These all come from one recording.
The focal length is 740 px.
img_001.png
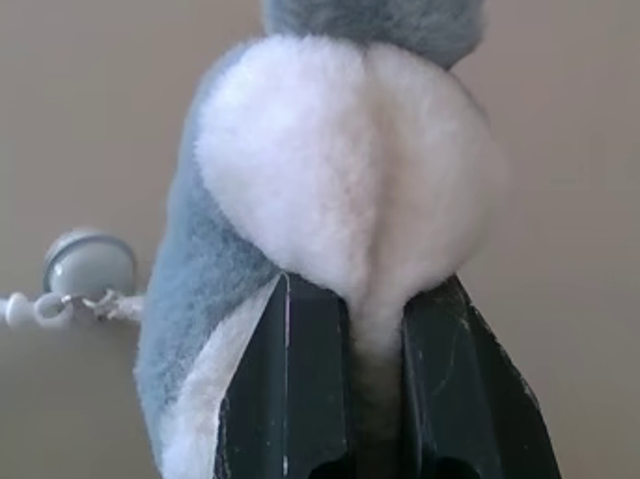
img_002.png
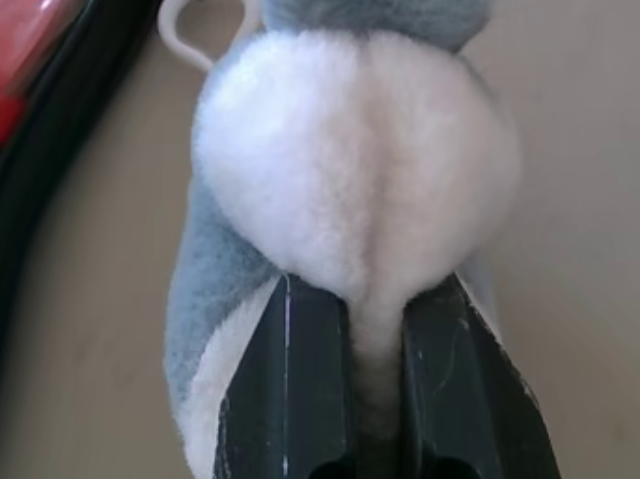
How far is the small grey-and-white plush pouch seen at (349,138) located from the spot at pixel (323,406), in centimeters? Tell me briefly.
Straight line: 3.9 centimetres.

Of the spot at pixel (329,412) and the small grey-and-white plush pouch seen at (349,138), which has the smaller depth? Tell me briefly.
the spot at pixel (329,412)

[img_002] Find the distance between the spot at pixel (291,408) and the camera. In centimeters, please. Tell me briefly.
I'd say 8.4 centimetres.

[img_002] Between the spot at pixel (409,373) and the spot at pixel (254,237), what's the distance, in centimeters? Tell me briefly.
3.2 centimetres

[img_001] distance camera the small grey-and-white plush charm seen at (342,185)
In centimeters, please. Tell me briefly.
10.3 centimetres or so.

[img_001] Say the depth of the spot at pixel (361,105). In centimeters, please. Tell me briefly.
It's roughly 10.6 centimetres from the lens.

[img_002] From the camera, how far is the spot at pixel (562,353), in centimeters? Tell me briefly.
It's roughly 15.9 centimetres from the lens.

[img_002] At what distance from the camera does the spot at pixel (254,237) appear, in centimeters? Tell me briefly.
It's about 10.9 centimetres away.

